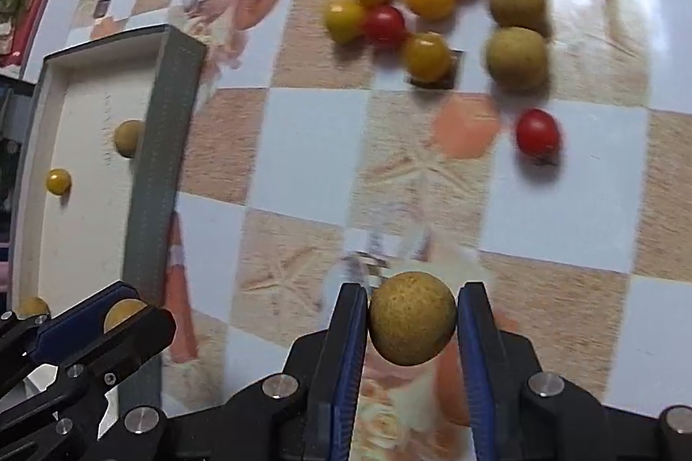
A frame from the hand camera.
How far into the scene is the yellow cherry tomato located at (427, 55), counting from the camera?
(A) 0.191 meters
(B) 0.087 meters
(A) 0.191 meters
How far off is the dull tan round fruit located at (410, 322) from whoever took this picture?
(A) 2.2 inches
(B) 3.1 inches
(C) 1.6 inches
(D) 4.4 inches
(D) 4.4 inches
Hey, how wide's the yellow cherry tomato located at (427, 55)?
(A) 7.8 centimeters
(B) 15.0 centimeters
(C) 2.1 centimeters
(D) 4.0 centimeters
(C) 2.1 centimeters
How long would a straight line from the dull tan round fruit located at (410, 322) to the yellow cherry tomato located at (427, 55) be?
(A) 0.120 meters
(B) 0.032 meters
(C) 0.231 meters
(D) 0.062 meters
(A) 0.120 meters
